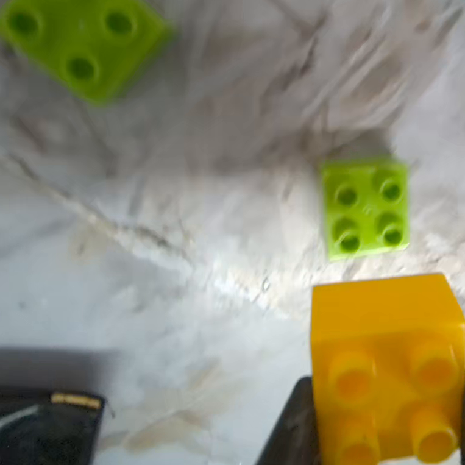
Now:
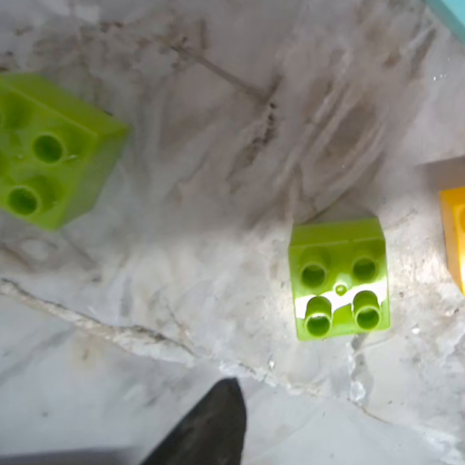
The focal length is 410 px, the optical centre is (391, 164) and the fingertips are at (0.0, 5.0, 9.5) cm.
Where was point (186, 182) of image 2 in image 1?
[221, 94]
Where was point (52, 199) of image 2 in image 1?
[109, 72]
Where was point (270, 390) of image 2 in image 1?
[259, 311]
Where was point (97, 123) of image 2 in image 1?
[158, 15]
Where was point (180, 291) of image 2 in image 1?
[192, 199]
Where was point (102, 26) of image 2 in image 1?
out of view
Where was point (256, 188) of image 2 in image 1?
[286, 114]
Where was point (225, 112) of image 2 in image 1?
[271, 37]
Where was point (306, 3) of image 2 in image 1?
out of view
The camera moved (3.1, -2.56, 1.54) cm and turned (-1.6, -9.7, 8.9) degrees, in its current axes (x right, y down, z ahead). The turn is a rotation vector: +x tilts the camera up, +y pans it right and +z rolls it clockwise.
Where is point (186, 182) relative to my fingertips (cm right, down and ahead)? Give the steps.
In image 1: (221, 94)
Lens distortion: small
Corrected for the turn = (221, 94) rotated by (1.6, 9.7, -8.9) degrees = (288, 107)
Disparity in x = 288 - 186 = 102 px
Pixels from centre = 288 - 391 = -103 px
Depth = (focal length * move right - pixels from centre * move ahead) / disparity = (410 * 3.1 - (-103) * 1.54) / 102 = (1271 - (-158.62)) / 102 = 1429.62 / 102 = 14.0 cm
Right of the camera = (x - centre x) * depth / focal length = (186 - 391) * 14.0 / 410 = -7.0 cm
Down from the camera = (y - centre y) * depth / focal length = (182 - 164) * 14.0 / 410 = 0.6 cm
From the fingertips = (right, down, depth) - fingertips = (-7.0, 0.6, 14.0) - (0.0, 5.0, 9.5) = (-7.0, -4.4, 4.5) cm
If I closed now, would that point be between the fingertips? no
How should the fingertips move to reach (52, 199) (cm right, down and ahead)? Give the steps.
In image 1: (109, 72)
Lens distortion: small
Corrected for the turn = (109, 72) rotated by (1.6, 9.7, -8.9) degrees = (190, 105)
Disparity in x = 190 - 52 = 138 px
Pixels from centre = 190 - 391 = -201 px
Depth = (focal length * move right - pixels from centre * move ahead) / disparity = (410 * 3.1 - (-201) * 1.54) / 138 = (1271 - (-309.54)) / 138 = 1580.54 / 138 = 11.5 cm
Right of the camera = (x - centre x) * depth / focal length = (52 - 391) * 11.5 / 410 = -9.5 cm
Down from the camera = (y - centre y) * depth / focal length = (199 - 164) * 11.5 / 410 = 1.0 cm
From the fingertips = (right, down, depth) - fingertips = (-9.5, 1.0, 11.5) - (0.0, 5.0, 9.5) = (-9.5, -4.0, 2.0) cm
If I closed now, would that point be between the fingertips? no
